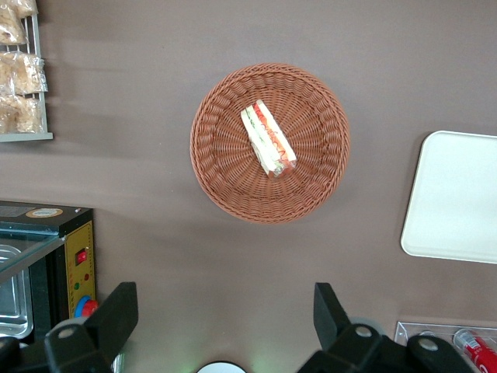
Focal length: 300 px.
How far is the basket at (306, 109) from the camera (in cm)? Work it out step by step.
True span ≈ 29.1 cm
Opposite edges: (269, 63), (269, 223)
Apparent span = 223 - 63 = 160 px
Distance from the camera = focal length × true span / apparent span = 300 × 29.1 / 160 = 54.6 cm
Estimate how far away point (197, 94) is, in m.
0.588
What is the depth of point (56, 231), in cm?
52.5
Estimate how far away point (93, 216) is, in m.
0.646
